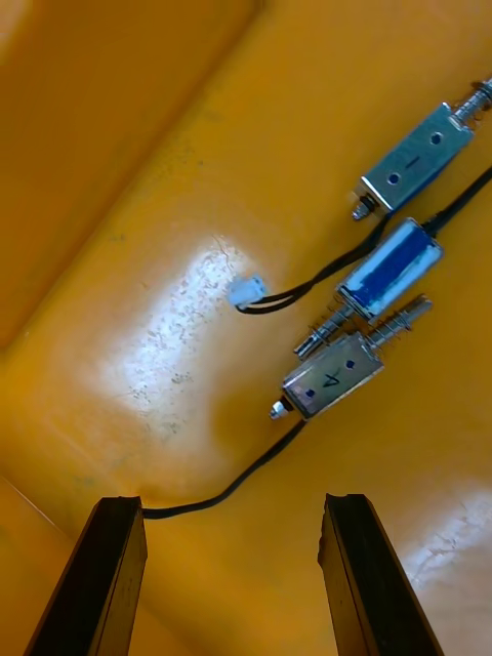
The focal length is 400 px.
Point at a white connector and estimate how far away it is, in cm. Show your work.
Pixel: (240, 292)
Edge pixels: (229, 298), (263, 281)
Size in the image = sqrt((263 - 229)^2 + (298 - 281)^2) = 38 px
Actual size: about 1.3 cm
Distance from the camera = focal length * actual size / size in the image = 400 * 1.3 / 38 = 13.7 cm
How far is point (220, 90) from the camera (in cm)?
13.3
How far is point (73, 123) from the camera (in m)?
0.10
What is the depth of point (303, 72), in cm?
12.8
